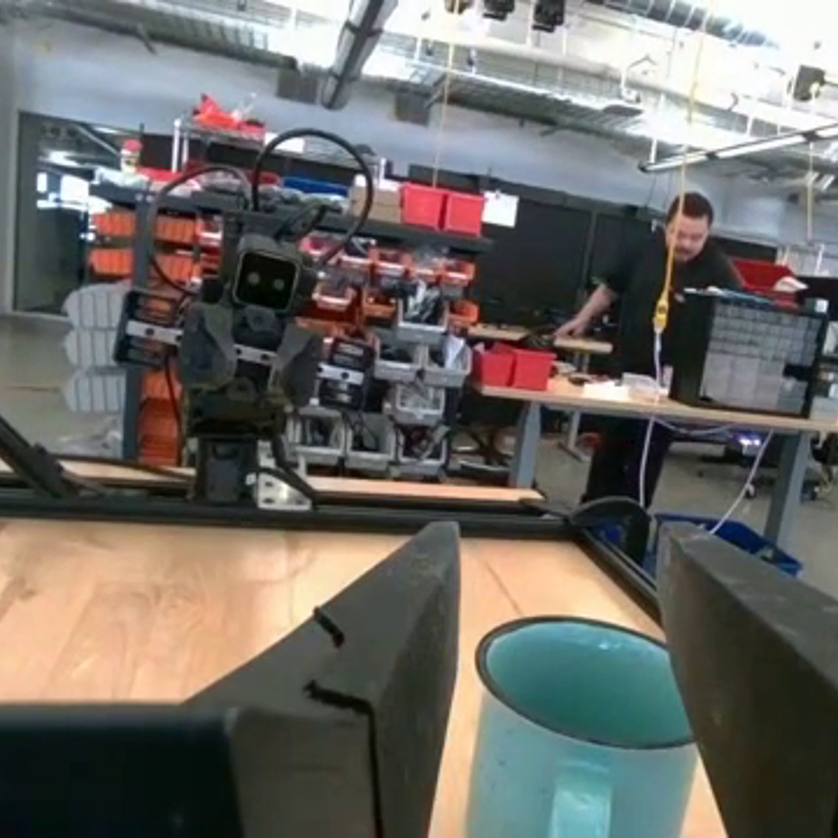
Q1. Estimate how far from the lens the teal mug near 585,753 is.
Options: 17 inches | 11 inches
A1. 11 inches

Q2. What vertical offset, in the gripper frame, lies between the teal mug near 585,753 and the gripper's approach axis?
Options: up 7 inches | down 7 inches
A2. down 7 inches

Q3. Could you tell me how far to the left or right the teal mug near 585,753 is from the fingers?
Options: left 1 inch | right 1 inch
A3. right 1 inch

